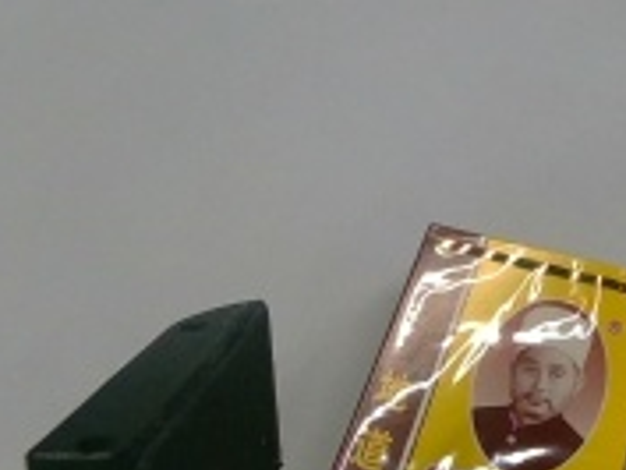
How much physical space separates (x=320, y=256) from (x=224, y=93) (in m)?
0.058

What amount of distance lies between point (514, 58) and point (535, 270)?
3.23 inches

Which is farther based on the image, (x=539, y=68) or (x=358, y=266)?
(x=539, y=68)

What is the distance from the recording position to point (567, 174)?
17.7 cm

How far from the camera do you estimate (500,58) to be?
20.1 cm

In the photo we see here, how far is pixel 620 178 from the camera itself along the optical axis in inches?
6.79

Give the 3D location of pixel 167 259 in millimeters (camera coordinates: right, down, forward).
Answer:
(-32, 6, 188)

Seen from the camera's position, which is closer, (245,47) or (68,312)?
(68,312)

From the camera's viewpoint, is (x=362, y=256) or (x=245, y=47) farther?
(x=245, y=47)

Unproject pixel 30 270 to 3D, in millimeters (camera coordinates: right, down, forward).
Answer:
(-63, 9, 195)

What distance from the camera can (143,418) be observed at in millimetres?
72

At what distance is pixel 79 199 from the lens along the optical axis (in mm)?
204

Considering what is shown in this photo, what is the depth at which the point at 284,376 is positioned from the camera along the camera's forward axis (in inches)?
6.50

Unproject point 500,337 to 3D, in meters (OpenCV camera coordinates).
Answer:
(0.033, 0.018, 0.132)

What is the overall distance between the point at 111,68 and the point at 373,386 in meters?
0.133

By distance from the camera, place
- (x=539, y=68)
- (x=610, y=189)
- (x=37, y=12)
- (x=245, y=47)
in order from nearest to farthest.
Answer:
(x=610, y=189) < (x=539, y=68) < (x=245, y=47) < (x=37, y=12)

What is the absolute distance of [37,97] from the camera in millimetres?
226

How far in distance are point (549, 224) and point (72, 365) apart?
10.9 centimetres

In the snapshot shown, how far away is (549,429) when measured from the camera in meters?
0.121

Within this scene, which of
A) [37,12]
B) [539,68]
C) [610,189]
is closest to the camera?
[610,189]

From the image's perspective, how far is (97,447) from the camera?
0.069 meters

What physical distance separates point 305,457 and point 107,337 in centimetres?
5.4

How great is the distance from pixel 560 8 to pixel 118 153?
0.399ft
